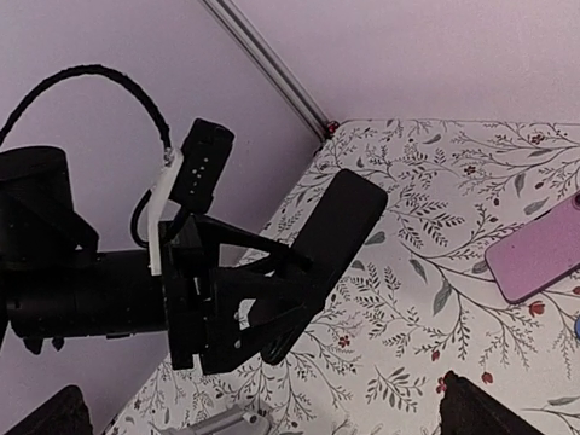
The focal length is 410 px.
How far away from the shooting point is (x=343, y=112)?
2.319 ft

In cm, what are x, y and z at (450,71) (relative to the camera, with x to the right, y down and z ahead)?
(20.4, -18.0, 46.9)

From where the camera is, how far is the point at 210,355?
22.9cm

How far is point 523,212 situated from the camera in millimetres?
381

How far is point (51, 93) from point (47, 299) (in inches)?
16.28

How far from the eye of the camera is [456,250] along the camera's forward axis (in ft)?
1.344

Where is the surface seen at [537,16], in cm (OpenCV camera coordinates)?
(25.0, -19.5, 32.5)

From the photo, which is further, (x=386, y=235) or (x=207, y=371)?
(x=386, y=235)

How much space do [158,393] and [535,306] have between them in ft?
1.651

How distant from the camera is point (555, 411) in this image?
0.823 ft

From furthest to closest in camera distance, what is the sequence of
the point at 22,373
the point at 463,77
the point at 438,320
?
the point at 22,373 > the point at 463,77 > the point at 438,320

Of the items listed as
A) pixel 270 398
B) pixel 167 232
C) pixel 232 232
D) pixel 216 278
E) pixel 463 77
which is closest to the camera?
pixel 216 278

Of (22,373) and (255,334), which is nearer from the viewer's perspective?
(255,334)

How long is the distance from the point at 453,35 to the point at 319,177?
0.311m

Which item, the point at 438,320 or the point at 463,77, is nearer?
the point at 438,320

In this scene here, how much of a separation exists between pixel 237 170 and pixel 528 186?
46.7 centimetres

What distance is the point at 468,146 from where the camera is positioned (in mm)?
487

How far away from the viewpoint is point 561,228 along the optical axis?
0.334 m

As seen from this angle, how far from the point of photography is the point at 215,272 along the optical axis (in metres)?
0.228

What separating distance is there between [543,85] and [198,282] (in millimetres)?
413

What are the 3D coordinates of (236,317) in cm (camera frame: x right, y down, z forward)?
(-3.0, 5.7, 23.0)

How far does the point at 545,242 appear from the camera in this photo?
0.338m

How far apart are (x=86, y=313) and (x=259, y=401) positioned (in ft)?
0.911
